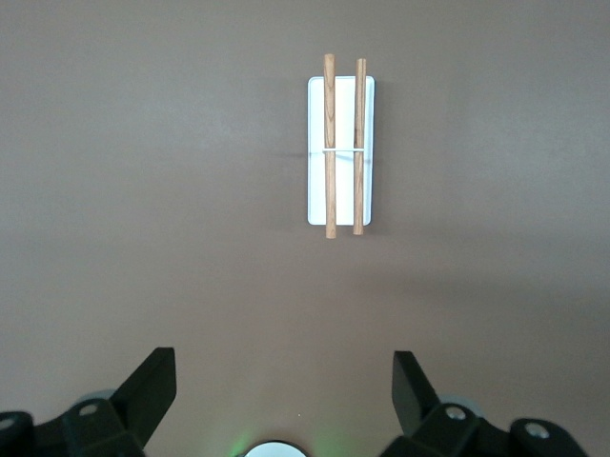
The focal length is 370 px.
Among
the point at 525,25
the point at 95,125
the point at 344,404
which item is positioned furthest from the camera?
the point at 344,404

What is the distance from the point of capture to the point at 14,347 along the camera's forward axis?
71.9 cm

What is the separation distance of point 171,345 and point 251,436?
0.239 m

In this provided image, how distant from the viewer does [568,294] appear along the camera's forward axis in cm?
63.0

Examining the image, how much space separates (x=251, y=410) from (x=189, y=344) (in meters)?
0.177

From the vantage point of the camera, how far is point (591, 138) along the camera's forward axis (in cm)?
58.7

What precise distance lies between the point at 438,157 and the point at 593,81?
0.847 feet

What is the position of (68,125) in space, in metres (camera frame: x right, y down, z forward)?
(-0.419, -0.188, 0.639)

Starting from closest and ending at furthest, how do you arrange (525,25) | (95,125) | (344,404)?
(525,25) < (95,125) < (344,404)

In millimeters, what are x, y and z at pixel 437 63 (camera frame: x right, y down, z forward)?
(207, -270, 584)

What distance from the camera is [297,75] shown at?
60.2cm

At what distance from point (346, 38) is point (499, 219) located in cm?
39.0

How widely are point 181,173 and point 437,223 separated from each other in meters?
0.449

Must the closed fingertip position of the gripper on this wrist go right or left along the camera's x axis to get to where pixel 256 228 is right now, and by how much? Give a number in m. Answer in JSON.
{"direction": "left", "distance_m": 0.079}

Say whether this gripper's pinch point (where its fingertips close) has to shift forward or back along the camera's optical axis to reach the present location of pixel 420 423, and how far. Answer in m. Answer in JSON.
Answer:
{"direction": "back", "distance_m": 0.051}

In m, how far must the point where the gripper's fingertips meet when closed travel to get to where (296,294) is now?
0.502

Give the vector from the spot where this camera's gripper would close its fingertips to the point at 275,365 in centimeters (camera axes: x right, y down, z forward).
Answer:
(-5.0, 18.6, 52.6)

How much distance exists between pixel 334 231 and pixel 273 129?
0.735 ft

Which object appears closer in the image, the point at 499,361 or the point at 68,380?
the point at 499,361

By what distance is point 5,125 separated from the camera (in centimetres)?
64.6

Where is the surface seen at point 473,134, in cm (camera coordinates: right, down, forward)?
(26.9, -16.0, 59.8)

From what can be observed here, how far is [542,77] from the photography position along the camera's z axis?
57.7cm

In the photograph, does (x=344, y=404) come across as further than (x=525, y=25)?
Yes

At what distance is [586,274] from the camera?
2.043ft

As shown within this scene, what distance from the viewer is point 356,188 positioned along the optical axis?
525 mm

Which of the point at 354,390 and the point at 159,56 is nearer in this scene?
the point at 159,56

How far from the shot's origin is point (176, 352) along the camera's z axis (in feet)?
2.293
